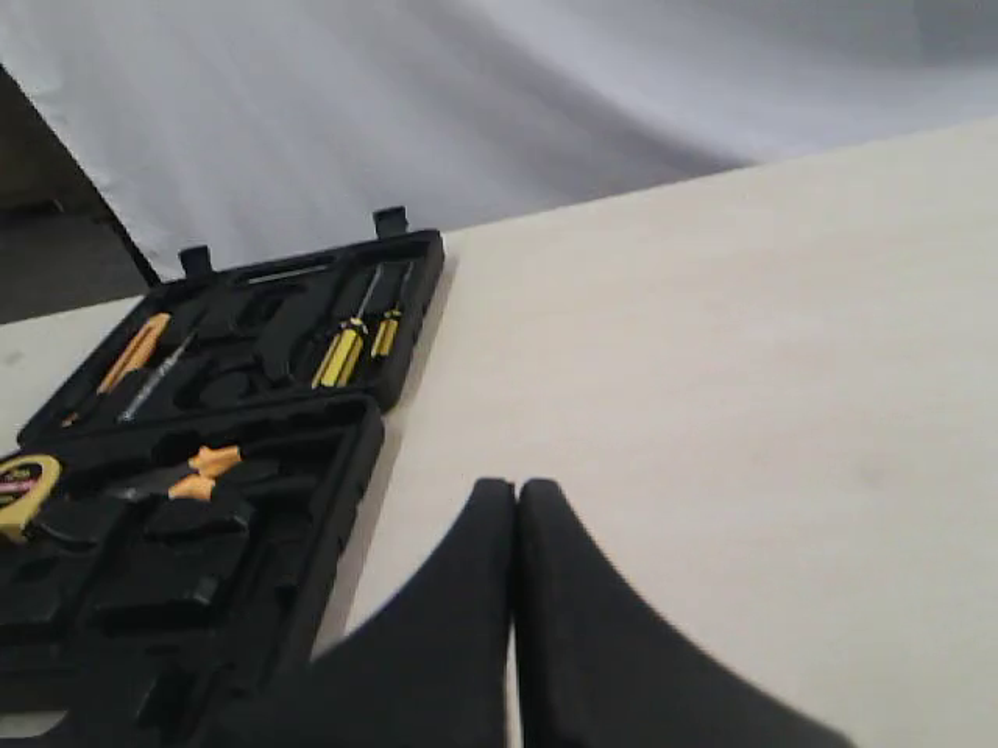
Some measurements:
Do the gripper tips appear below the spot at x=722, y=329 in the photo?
Yes.
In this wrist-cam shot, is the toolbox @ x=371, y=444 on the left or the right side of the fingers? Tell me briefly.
My answer: left.
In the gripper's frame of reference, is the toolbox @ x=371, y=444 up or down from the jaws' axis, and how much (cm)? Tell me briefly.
You'd move 13.6 centimetres down.
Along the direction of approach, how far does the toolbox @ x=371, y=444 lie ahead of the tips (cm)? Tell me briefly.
Looks like 29.7 centimetres.
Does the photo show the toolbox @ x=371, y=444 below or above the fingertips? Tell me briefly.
The toolbox @ x=371, y=444 appears above the fingertips in the photo.
